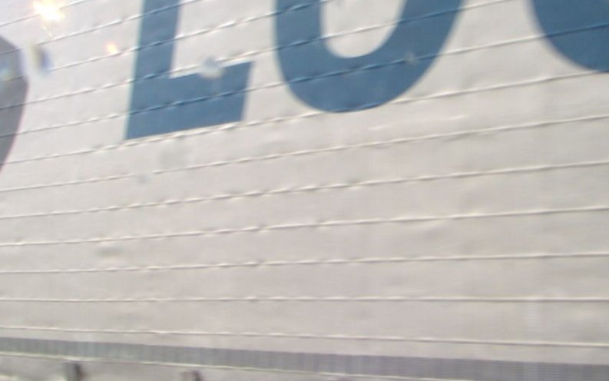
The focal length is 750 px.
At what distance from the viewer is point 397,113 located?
6.70 ft

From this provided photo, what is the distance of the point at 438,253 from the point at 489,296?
0.20 meters

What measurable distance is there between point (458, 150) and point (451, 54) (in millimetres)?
225

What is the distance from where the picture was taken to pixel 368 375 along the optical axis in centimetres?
190

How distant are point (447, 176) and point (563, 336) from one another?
49cm

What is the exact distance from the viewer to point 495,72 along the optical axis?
1890 millimetres

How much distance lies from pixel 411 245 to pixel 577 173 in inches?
17.9

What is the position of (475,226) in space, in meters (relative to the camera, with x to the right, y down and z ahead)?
(0.43, 0.08, 1.87)

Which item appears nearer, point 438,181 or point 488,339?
point 488,339

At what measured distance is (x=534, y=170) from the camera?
5.89 feet

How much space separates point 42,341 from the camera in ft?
8.92

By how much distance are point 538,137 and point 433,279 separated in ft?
1.39

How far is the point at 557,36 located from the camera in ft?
5.88

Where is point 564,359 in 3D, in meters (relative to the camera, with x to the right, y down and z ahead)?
(0.55, 0.34, 1.53)

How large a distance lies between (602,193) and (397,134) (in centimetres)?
60

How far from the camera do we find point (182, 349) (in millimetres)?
2317

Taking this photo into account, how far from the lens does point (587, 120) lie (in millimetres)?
1678

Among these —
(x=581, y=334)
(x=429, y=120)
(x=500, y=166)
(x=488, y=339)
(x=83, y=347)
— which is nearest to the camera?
(x=581, y=334)

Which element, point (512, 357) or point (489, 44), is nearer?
point (512, 357)

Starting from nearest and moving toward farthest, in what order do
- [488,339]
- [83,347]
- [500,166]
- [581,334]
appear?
1. [581,334]
2. [488,339]
3. [500,166]
4. [83,347]

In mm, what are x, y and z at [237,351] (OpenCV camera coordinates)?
(-188, 439, 2122)

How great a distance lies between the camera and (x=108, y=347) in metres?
2.45

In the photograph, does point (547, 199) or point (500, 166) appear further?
point (500, 166)
